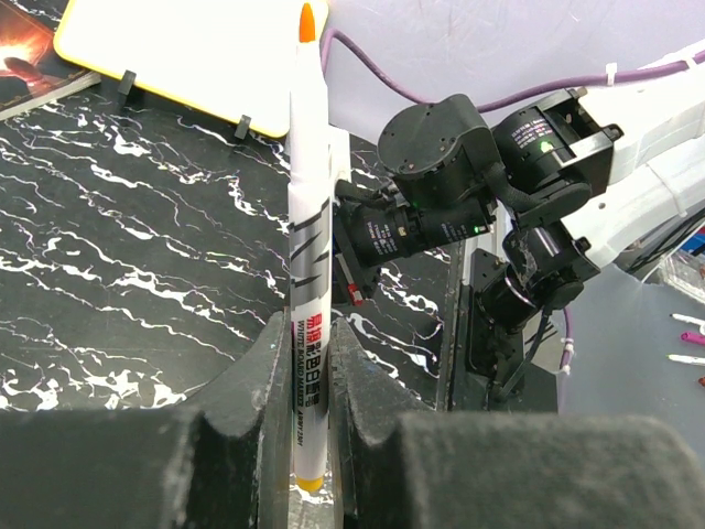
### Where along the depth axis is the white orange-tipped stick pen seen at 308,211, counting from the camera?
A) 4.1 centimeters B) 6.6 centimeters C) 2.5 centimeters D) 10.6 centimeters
D) 10.6 centimeters

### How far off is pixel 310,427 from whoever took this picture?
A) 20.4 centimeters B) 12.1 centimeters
B) 12.1 centimeters

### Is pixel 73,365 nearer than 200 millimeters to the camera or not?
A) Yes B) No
B) No

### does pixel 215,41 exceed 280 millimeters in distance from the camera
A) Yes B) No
A) Yes

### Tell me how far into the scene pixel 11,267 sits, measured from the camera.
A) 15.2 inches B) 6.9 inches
A) 15.2 inches

